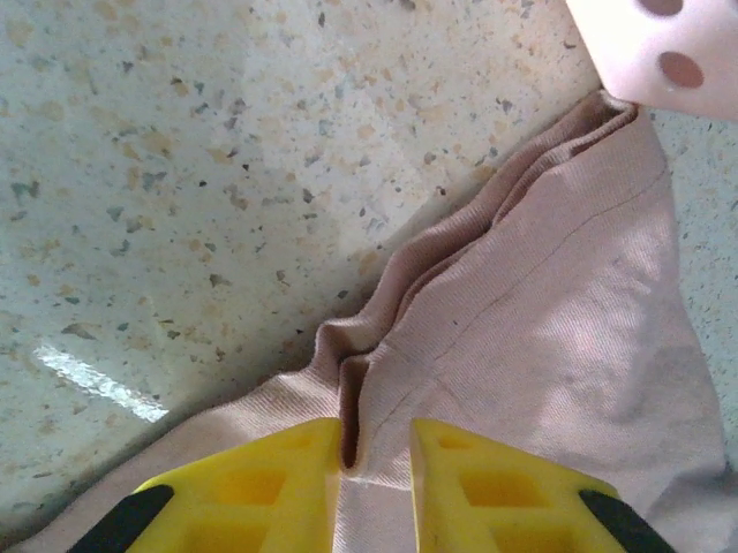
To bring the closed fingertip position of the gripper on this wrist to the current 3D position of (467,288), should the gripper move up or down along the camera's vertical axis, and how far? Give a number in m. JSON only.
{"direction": "up", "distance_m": 0.031}

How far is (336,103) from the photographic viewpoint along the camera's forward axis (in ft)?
0.266

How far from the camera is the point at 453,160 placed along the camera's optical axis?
0.313 feet

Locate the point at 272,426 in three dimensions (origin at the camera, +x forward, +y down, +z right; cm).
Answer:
(9.9, 3.4, -2.1)

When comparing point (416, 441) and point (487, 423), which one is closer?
point (416, 441)

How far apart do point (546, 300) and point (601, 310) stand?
0.020 meters

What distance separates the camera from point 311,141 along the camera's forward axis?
0.270ft

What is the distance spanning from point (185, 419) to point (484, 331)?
2.77 inches

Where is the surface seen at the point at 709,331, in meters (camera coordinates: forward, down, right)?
(0.172, 0.021, 0.132)

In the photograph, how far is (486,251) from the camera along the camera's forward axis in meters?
0.097

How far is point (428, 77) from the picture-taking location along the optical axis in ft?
0.280

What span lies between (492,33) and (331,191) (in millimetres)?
44

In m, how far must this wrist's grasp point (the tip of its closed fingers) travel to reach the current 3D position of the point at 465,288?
0.037

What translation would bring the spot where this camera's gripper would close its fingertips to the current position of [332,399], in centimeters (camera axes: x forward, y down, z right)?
(0.5, -0.7, -0.9)

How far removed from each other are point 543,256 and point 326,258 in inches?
1.95

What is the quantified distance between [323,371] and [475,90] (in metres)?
0.066

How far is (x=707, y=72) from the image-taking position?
7.2cm

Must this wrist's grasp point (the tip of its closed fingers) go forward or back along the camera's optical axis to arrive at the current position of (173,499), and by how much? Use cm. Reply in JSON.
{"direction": "back", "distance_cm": 3.3}

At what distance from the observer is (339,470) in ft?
0.288

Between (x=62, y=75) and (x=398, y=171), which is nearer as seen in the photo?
(x=62, y=75)

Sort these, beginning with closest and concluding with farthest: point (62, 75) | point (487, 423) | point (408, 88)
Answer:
1. point (62, 75)
2. point (408, 88)
3. point (487, 423)

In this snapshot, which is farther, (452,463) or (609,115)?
(609,115)

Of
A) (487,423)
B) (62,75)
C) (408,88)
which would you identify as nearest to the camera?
(62,75)

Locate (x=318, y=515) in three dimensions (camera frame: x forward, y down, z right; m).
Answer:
(0.063, 0.034, -0.007)

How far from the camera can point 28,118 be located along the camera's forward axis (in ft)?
0.214

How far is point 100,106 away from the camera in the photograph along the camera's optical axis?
0.068 meters

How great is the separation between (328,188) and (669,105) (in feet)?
0.223
